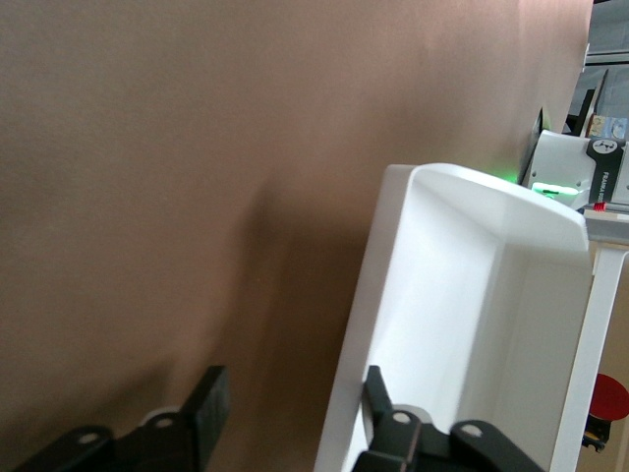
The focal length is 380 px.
The 3D distance between the spot at pixel (x=231, y=251) and the spot at pixel (x=197, y=96) comes to 7.3 centimetres.
The distance between the lens and the spot at pixel (x=328, y=438) is 15.3 centimetres.
From the lens, the spot at pixel (x=231, y=251) is about 19.0 centimetres away.
Of the spot at pixel (x=422, y=323) and the spot at pixel (x=522, y=264), the camera is closer to the spot at pixel (x=422, y=323).
The spot at pixel (x=239, y=71) lies at a distance from the spot at pixel (x=328, y=438) of about 16.3 centimetres.
Measured from the camera, the spot at pixel (x=197, y=96) is 15.9 centimetres away.
